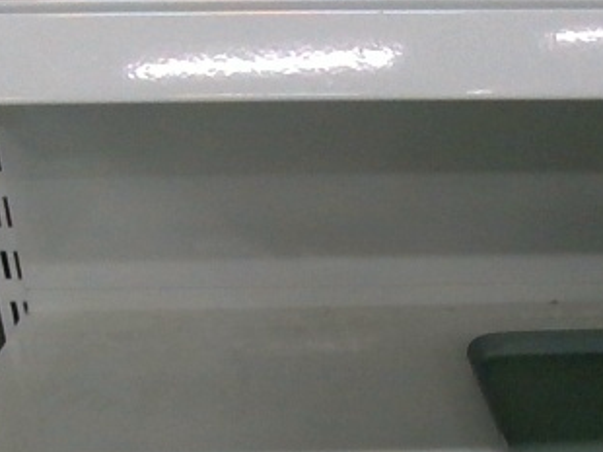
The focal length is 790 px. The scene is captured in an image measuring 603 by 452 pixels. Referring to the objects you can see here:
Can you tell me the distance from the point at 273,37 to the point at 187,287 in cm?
44.6

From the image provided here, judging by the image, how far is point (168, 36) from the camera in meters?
0.247

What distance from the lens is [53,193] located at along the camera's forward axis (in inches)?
25.08

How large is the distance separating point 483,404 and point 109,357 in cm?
28.8

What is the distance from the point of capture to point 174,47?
0.813ft

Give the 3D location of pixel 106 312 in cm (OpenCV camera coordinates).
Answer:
(-16.8, 7.5, 67.7)

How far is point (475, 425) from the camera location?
522mm

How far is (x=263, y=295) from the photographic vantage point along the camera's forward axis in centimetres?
67.4

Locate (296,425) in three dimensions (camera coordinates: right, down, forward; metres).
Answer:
(-0.003, 0.136, 0.528)

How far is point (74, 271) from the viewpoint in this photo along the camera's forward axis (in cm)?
66.3

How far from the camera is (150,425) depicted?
20.92 inches

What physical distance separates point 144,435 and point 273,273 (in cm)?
19.6

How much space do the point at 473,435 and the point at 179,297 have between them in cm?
28.4

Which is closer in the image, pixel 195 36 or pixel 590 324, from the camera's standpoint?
pixel 195 36

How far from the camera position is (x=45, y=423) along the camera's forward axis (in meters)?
0.534

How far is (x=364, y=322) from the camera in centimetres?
65.4

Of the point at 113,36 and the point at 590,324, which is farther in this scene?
the point at 590,324

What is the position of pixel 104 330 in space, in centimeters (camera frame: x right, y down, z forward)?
(-16.4, 8.7, 65.3)

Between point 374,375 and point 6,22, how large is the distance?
0.406 metres

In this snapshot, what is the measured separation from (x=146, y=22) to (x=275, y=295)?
444 millimetres
